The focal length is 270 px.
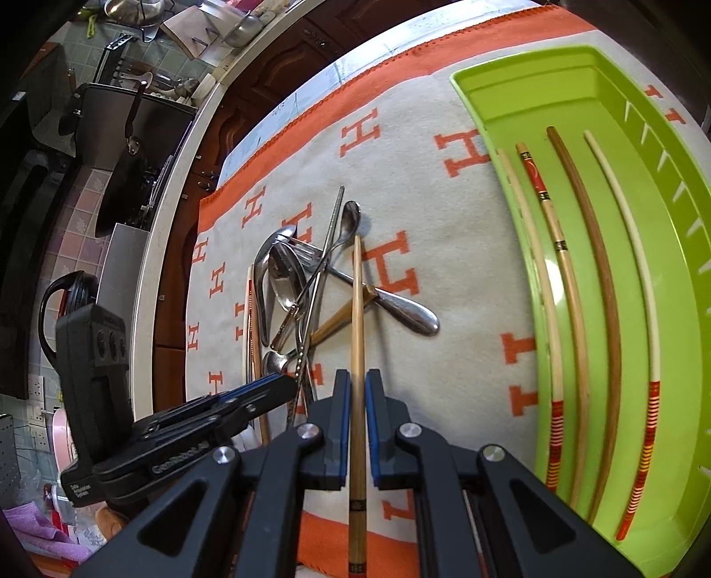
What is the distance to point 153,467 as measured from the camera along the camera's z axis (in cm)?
8.0

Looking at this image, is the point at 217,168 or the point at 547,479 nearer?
the point at 547,479

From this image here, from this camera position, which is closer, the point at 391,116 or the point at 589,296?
the point at 589,296

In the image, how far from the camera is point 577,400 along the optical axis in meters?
0.093

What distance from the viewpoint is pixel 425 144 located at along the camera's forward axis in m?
0.174

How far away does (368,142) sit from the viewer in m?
0.211

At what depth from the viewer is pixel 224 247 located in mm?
352

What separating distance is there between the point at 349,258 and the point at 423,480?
0.534 feet

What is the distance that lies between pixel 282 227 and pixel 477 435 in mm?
250

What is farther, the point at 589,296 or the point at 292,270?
the point at 292,270

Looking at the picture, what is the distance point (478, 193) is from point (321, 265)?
12.5 cm

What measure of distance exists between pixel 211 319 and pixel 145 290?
7.72 inches

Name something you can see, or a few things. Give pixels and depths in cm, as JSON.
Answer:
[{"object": "green tray", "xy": [497, 95], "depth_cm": 12.1}]

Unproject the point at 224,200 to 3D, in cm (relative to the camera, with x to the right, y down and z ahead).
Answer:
(-22.3, -18.0, 39.6)

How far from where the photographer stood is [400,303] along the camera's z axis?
166 millimetres

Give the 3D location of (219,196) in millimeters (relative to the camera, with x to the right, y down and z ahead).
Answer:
(-244, -196, 414)

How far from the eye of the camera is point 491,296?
0.133 m

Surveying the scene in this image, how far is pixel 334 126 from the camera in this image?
0.248 meters
